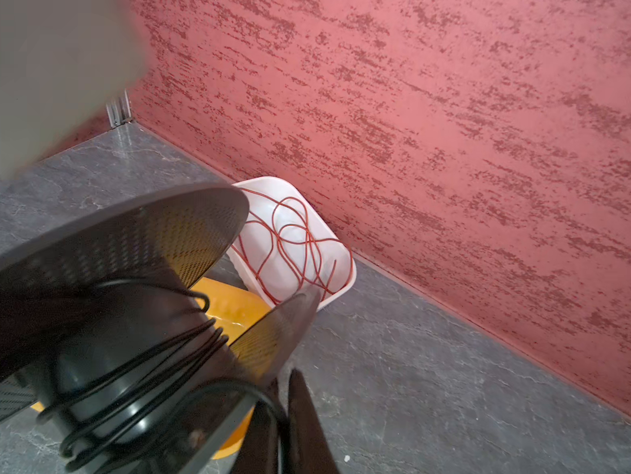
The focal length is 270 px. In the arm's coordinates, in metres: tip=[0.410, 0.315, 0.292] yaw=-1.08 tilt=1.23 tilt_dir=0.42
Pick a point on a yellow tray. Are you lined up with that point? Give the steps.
Yellow tray: pixel (236, 307)
Going straight down, the gripper lands at: (228, 469)
Offset right in the image ≈ -0.010 m (measured parallel to the ground, though from here the point appears right of the landing spot)
Offset up in the image ≈ 0.156 m
Image right, in the arm's axes = (cos(yaw), sin(yaw)) = (cos(-1.08), sin(-1.08)) = (0.471, -0.882)
Image up, in the arm's axes = (-sin(yaw), cos(yaw)) = (0.882, 0.471)
Move = offset right × image right + offset up × image up = -0.010 × (0.471, -0.882) + 0.156 × (0.882, 0.471) = (0.133, 0.082) m
Target = tip + move = (0.410, 0.315) + (0.133, 0.082) = (0.543, 0.397) m
Length of the move = √(0.133² + 0.082²) = 0.156 m
Lined up (within 0.02 m)? 0.156 ≥ 0.02, so no
